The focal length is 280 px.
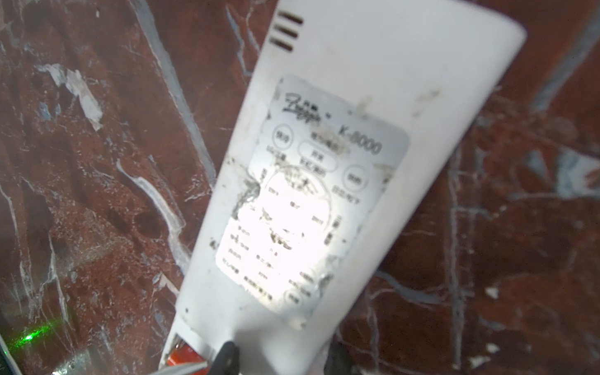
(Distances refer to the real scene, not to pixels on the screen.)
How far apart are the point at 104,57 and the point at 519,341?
17.9cm

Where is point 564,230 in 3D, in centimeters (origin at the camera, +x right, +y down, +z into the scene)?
(6.3, 1.0, 7.1)

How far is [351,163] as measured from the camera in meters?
0.07

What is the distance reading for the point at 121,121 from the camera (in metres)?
0.12

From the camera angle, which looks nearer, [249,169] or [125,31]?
[249,169]

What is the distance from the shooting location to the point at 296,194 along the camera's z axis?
74mm

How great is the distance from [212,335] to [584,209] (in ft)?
0.35

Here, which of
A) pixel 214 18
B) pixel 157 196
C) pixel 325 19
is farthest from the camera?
pixel 157 196

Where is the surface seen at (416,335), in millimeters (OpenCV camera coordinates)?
(36, 43, 88)

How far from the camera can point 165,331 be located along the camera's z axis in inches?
5.22

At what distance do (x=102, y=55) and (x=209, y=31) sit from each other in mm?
61

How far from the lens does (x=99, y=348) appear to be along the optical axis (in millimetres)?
159

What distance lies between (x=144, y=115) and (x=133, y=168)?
0.96 inches

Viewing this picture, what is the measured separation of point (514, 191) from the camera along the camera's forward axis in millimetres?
74

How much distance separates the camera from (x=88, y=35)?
0.401ft

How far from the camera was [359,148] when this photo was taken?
67 millimetres

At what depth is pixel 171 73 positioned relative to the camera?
0.11 meters

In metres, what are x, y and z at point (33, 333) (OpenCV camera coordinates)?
(-0.200, 0.102, 0.191)

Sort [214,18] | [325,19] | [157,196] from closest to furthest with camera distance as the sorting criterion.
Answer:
[325,19]
[214,18]
[157,196]

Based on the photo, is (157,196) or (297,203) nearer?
(297,203)

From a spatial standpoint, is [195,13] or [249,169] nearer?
[249,169]

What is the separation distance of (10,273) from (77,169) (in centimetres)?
13.0

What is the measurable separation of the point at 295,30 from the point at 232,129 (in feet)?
0.14
